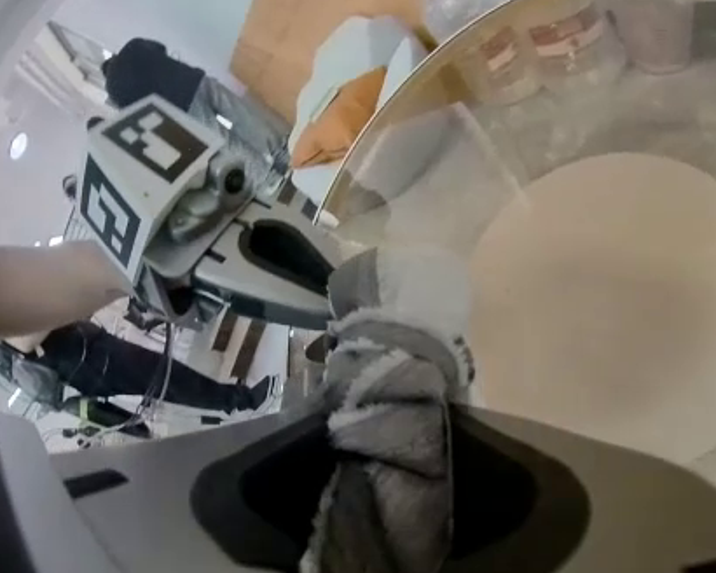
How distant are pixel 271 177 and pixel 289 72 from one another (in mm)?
761

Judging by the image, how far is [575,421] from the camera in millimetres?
243

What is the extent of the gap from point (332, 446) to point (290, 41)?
5.745ft

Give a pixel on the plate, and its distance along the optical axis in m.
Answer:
(419,283), 0.105 m

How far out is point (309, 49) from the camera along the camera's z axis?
3.605ft

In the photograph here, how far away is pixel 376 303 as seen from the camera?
106 millimetres

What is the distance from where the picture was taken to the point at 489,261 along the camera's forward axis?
0.425m

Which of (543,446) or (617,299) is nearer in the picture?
(543,446)

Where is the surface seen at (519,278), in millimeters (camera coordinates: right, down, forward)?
(257, -11, 373)

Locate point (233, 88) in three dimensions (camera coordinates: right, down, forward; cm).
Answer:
(-97.0, -146.1, 159.7)

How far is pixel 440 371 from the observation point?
0.088 m

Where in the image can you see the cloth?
[388, 392]

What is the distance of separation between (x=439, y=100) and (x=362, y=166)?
161 mm

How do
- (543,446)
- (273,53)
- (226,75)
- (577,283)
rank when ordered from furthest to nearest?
(226,75) → (273,53) → (577,283) → (543,446)

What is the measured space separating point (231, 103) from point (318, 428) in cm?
228.1

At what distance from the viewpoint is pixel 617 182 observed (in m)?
0.270

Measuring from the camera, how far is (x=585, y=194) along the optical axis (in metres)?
0.310

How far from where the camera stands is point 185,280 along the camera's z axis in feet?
0.514

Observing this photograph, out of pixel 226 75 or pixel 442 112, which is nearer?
pixel 442 112
